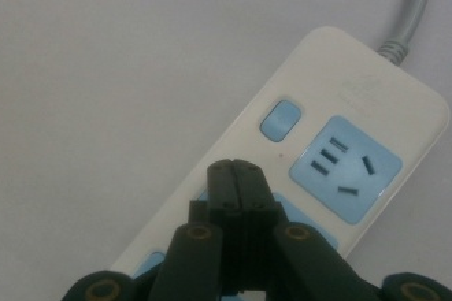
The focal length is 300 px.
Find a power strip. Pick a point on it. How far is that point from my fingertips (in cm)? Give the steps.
Where the fingertips would meet: at (228, 181), depth ≈ 11.2 cm
Power strip: at (339, 126), depth ≈ 12.5 cm
Forward = object depth - fingertip depth = 12.5 - 11.2 = 1.3 cm
Right of the fingertips ≈ 4.7 cm
Down from the fingertips ≈ -2.2 cm
Distance = sqrt(forward^2 + right^2 + down^2) = sqrt(1.3^2 + 4.7^2 + (-2.2)^2) = 5.3 cm
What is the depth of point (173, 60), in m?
0.167
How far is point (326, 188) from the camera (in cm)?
12.1
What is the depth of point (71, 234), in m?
0.159
